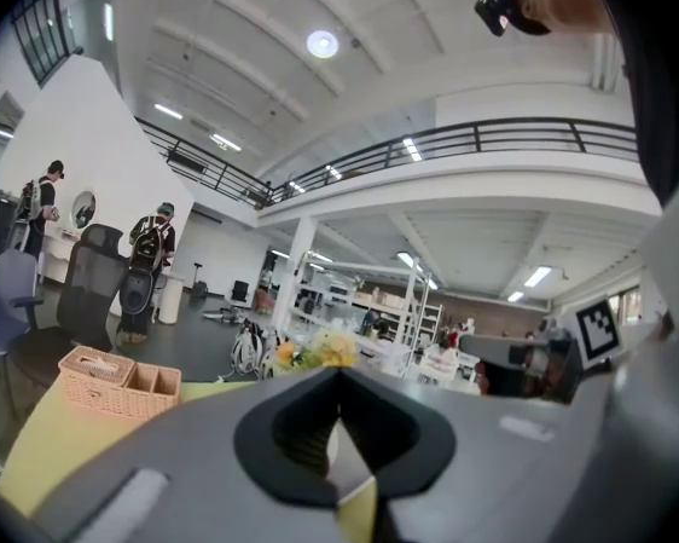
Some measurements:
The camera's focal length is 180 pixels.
1. What depth does the camera see point <387, 304> at?
[A] 3.69 metres [B] 7.07 metres [C] 1.00 metres [D] 1.92 metres
[D]
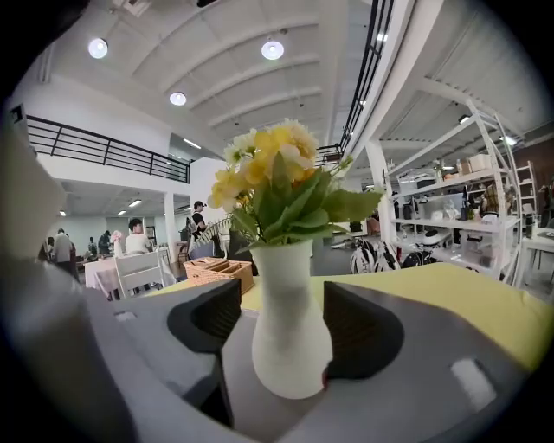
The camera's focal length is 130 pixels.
2. What depth does the camera see point <195, 118> at?
[A] 2.86 metres [B] 1.81 metres [C] 7.11 metres [D] 4.51 metres
[D]
